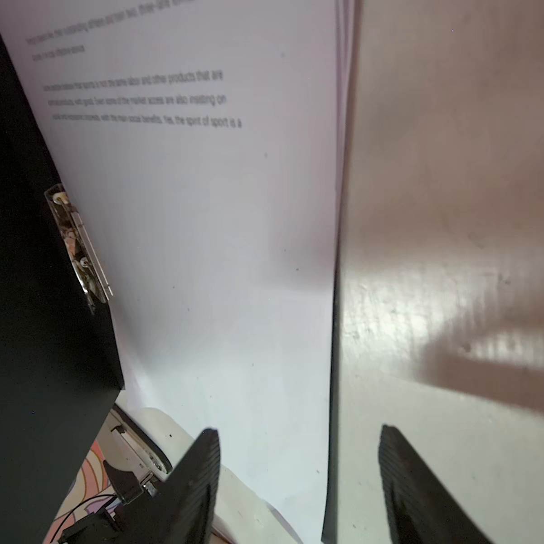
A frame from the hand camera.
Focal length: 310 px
Operator: Aligning with the paper near <186, 100>. Lateral correction? Vertical correction (inches)?
Robot: 1.5 inches left / 3.5 inches up
Operator: Given the gripper's current pointing direction, how far ahead of the fingertips is the paper near <186, 100> (inches)?
Robot: 2.3 inches
